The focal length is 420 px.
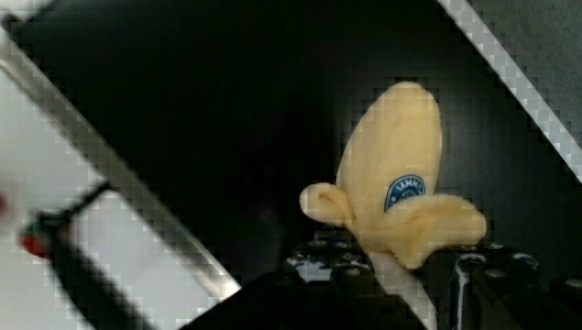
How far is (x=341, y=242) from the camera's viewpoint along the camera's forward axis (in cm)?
13.9

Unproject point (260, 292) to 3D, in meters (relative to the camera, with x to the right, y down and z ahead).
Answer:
(-0.009, 0.032, 0.102)

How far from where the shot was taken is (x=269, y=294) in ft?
0.329

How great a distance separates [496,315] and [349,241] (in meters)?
0.050

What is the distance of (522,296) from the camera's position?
3.93 inches

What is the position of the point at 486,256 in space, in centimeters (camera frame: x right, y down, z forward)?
(5.8, 3.0, 13.1)

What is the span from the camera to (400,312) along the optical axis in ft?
0.273

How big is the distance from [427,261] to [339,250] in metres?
0.034

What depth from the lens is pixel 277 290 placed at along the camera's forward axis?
4.03 inches

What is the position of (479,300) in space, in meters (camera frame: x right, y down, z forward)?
(0.050, 0.038, 0.117)

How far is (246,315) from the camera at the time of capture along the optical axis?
0.091m

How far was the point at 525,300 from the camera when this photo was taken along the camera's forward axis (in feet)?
0.314

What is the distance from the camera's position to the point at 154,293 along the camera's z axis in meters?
0.436

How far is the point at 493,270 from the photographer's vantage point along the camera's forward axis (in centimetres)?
12.0
